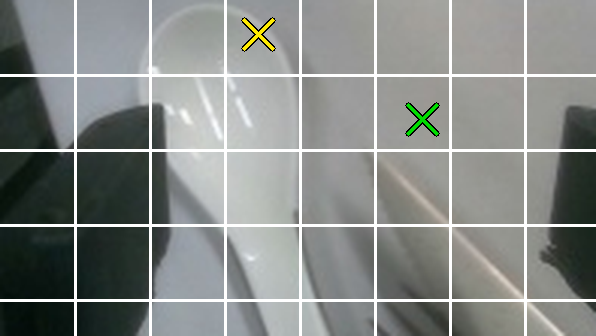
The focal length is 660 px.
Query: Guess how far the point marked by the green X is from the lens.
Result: ~0.190 meters
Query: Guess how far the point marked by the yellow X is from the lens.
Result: ~0.187 meters
